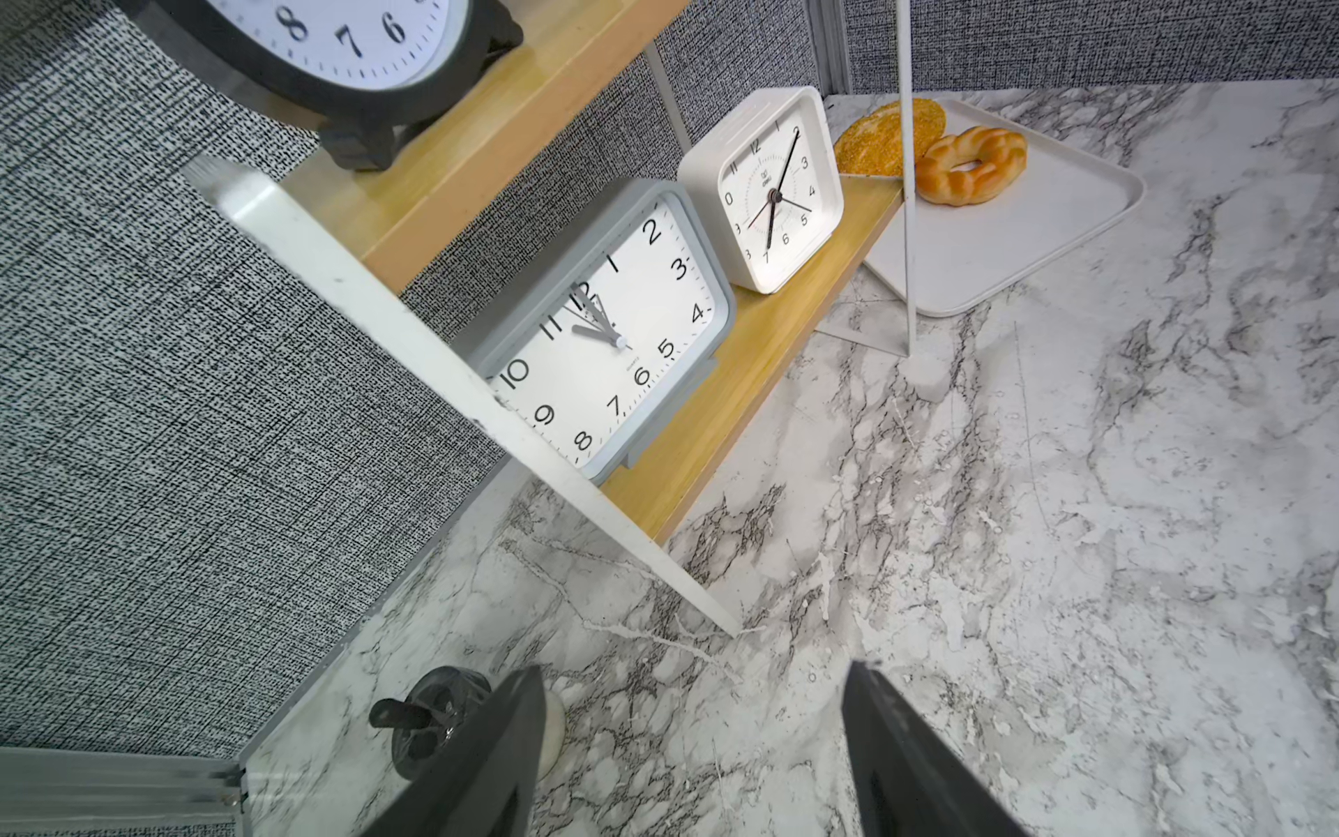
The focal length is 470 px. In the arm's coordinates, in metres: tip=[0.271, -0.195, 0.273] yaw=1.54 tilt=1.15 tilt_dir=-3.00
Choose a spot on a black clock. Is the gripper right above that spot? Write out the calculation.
Black clock: pixel (361, 44)
Spot straight below the gripper: (842, 767)
Error right in the image ≈ -0.078 m
Error up in the image ≈ 0.169 m
Image right, in the arm's axes = (cos(yaw), sin(yaw)) = (cos(1.54), sin(1.54)) = (0.031, 1.000)
Image up, in the arm's axes = (-sin(yaw), cos(yaw)) = (-1.000, 0.031)
Move = error right · image right + error up · image up = -0.078 · (0.031, 1.000) + 0.169 · (-1.000, 0.031) = (-0.171, -0.073) m
Target = tip + move = (0.271, -0.195) + (-0.171, -0.073) = (0.100, -0.268) m
Length of the move = √((-0.171)² + (-0.073)²) = 0.186 m
Lined up (within 0.02 m)? 0.186 ≥ 0.02, so no
